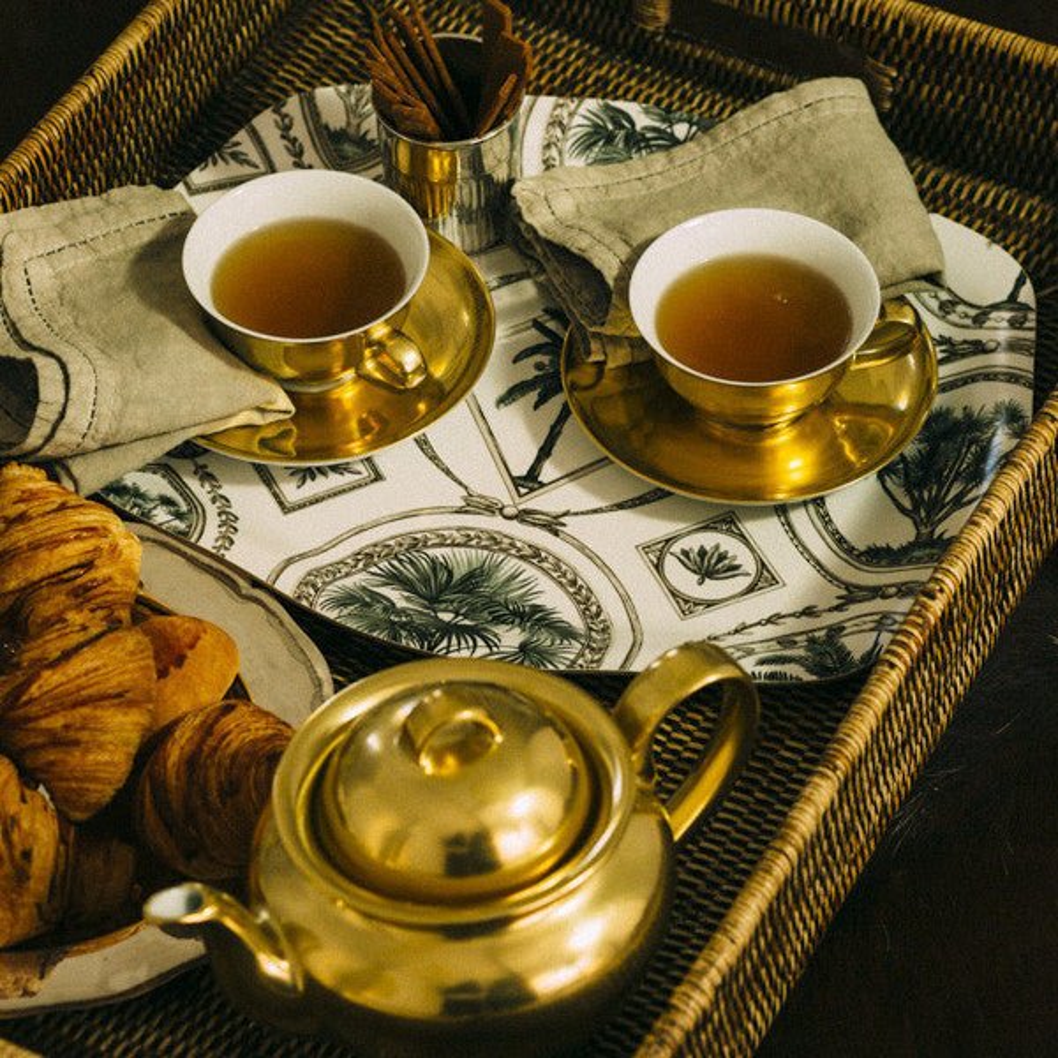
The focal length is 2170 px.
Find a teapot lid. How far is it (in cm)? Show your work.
Pixel: (454, 794)
Edge pixels: (312, 812), (588, 773)
Size in pixels = √((588 − 312)² + (812 − 773)²) = 279 px
Physical size ≈ 9.0 cm
Depth = focal length × physical size / size in pixels = 2170 × 9.0 / 279 = 70.0 cm
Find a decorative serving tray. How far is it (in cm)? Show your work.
Pixel: (572, 508)
Edge pixels: (120, 480), (974, 494)
Size in pixels = √((974 − 120)² + (494 − 480)²) = 854 px
Physical size ≈ 36.3 cm
Depth = focal length × physical size / size in pixels = 2170 × 36.3 / 854 = 92.2 cm
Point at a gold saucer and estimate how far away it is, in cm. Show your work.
Pixel: (771, 450)
Edge pixels: (591, 436), (930, 408)
Size in pixels = √((930 − 591)² + (436 − 408)²) = 340 px
Physical size ≈ 14.6 cm
Depth = focal length × physical size / size in pixels = 2170 × 14.6 / 340 = 93.2 cm
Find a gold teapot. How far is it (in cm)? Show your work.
Pixel: (462, 854)
Edge pixels: (219, 976), (753, 716)
Size in pixels = √((753 − 219)² + (976 − 716)²) = 594 px
Physical size ≈ 19.3 cm
Depth = focal length × physical size / size in pixels = 2170 × 19.3 / 594 = 70.5 cm
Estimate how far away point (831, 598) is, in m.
0.896
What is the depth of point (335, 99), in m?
1.084
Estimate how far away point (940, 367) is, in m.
0.975
